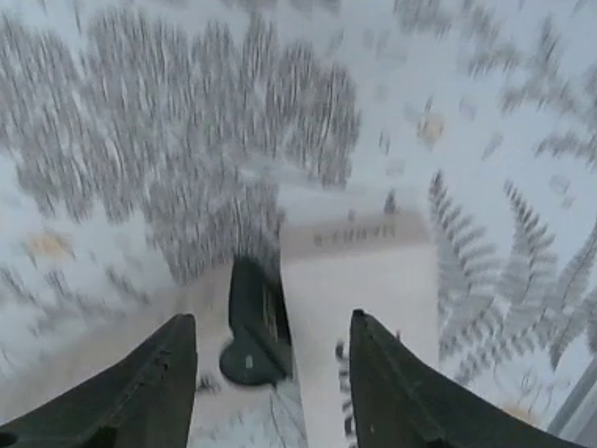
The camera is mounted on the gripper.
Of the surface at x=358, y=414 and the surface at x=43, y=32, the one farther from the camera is the surface at x=43, y=32.
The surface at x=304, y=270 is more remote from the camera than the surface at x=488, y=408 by 13.1 cm.
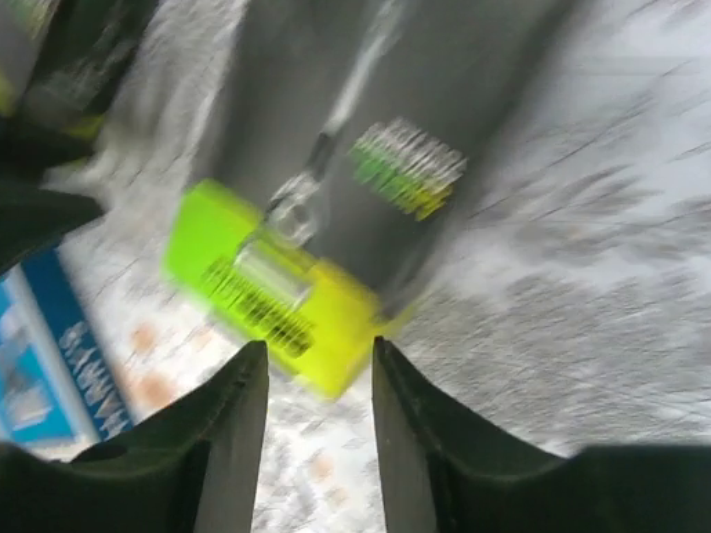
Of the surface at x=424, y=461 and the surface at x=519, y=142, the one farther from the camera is the surface at x=519, y=142.
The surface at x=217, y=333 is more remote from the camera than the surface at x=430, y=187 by 12.6 cm.
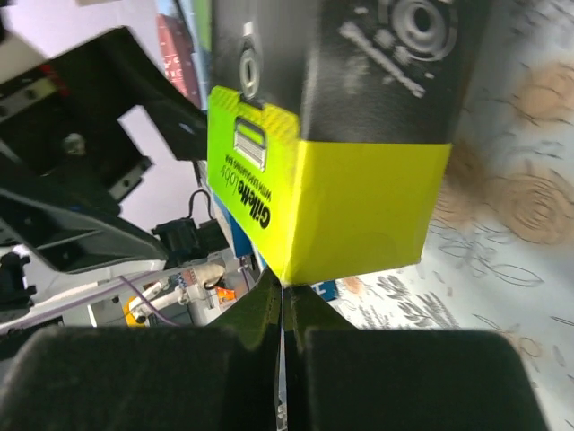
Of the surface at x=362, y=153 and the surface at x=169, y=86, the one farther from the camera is the surface at x=169, y=86.
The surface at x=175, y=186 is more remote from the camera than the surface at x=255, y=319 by 84.0 cm.
